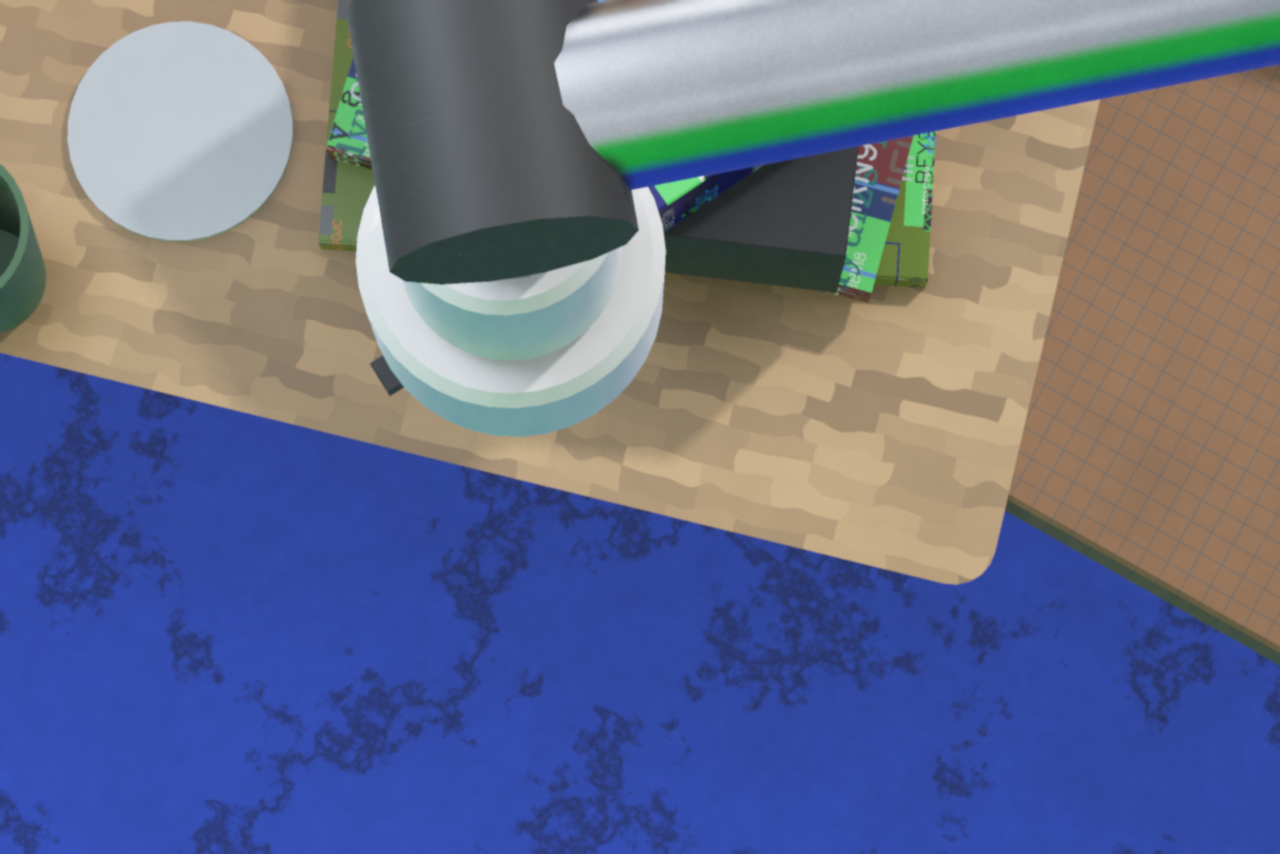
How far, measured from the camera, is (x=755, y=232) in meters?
1.263

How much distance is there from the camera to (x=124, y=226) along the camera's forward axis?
1359mm

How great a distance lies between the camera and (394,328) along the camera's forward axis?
87.5cm

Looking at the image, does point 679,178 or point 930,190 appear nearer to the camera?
point 679,178

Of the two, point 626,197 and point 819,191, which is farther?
point 819,191

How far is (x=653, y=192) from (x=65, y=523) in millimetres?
945

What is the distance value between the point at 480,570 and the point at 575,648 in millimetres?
76

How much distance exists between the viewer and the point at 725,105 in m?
0.722

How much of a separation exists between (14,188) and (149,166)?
101 millimetres

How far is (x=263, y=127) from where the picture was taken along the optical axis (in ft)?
4.481

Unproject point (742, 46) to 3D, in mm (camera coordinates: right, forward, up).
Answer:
(22, 720, 81)

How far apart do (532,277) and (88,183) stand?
1.931 feet

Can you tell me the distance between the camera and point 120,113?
1367 mm

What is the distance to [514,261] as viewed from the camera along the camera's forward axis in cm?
75.1

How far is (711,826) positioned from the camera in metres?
2.051

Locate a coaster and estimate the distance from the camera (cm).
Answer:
(180, 131), 136.6 cm

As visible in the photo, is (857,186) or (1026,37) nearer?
(1026,37)

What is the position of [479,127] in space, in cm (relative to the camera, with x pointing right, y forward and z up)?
(-3.4, 71.7, 6.4)
